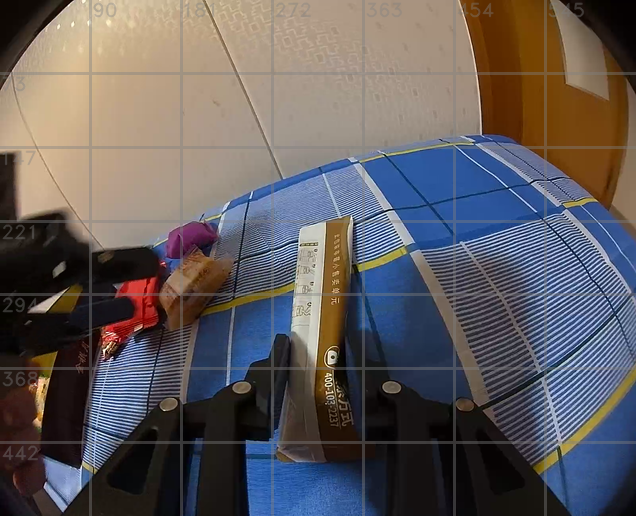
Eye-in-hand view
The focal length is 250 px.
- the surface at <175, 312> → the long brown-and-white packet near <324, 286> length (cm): 12.0
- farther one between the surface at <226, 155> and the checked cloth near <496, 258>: surface at <226, 155>
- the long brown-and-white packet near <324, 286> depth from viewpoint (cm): 14.4
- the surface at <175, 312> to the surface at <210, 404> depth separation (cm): 10.0
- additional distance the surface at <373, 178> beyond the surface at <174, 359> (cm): 7.4
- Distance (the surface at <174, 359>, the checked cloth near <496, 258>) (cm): 24.9
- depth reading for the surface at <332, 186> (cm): 24.7
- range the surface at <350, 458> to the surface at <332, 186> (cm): 23.9
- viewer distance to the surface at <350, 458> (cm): 8.6
